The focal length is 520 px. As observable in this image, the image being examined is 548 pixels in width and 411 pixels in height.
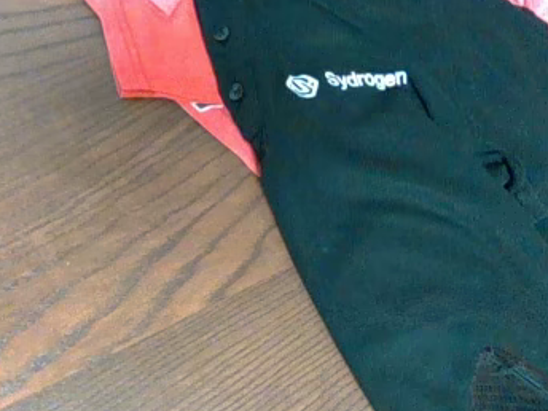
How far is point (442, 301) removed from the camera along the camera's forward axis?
339 millimetres

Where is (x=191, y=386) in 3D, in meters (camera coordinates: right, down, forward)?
(-0.049, 0.106, 0.299)

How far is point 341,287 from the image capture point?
32.9cm

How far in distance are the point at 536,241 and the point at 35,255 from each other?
32.7cm

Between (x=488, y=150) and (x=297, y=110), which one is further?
(x=488, y=150)

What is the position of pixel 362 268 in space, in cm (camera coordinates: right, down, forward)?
(5.4, 3.9, 33.3)

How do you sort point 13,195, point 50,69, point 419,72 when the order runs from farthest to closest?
point 419,72, point 50,69, point 13,195

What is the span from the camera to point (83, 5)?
354 mm

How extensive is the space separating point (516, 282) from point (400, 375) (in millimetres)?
102

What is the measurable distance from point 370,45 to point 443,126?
7.7 centimetres

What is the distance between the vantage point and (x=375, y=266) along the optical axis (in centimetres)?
33.5

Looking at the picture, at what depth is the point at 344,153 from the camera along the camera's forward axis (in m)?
0.346

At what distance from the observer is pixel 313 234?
333 millimetres

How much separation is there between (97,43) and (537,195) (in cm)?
32.5

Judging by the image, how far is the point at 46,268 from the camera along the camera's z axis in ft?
0.971

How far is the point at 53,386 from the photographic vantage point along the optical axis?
0.279m

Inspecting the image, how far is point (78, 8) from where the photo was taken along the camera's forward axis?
35.2 centimetres

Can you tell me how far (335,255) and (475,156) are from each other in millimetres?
125

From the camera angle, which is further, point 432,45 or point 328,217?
point 432,45

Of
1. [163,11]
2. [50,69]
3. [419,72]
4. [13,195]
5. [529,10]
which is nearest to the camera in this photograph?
[13,195]

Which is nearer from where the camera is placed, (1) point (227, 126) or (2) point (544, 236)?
(1) point (227, 126)

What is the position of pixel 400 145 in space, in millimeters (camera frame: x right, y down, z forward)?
(83, -40, 357)

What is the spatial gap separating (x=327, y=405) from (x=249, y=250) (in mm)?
104
